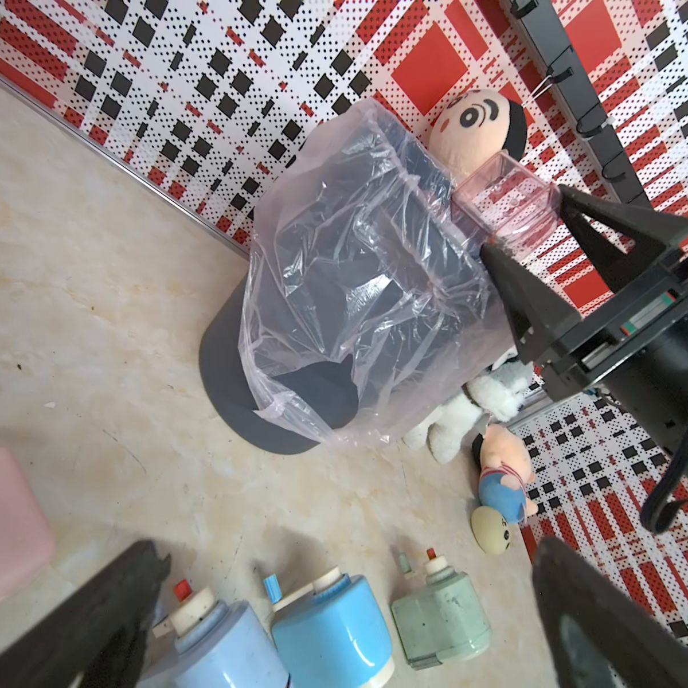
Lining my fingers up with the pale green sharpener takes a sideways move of 99 millimeters right.
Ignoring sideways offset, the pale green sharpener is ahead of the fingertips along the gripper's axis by 162 millimeters.
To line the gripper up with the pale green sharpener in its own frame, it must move 327 millimeters down.
